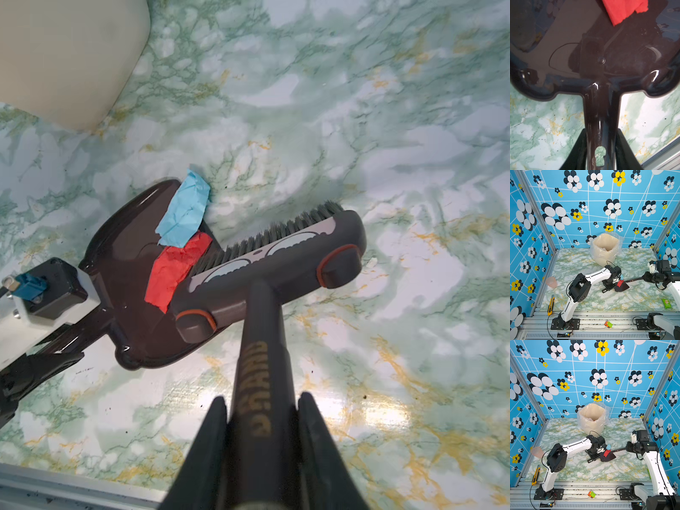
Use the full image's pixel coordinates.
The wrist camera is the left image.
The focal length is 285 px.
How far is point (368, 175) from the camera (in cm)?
27.0
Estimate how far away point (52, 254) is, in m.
0.373
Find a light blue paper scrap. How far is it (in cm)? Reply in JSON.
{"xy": [184, 209], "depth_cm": 30.6}
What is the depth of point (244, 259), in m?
0.177
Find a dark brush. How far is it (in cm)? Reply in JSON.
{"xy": [271, 260], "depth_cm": 16.7}
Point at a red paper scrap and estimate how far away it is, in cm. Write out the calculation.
Location: (177, 269)
Endpoints: (149, 303), (194, 234)
Size in pixels = √((194 − 149)² + (303 − 234)²) = 82 px
Actual size ≈ 8.6 cm
Depth = focal length × actual size / size in pixels = 285 × 8.6 / 82 = 29.9 cm
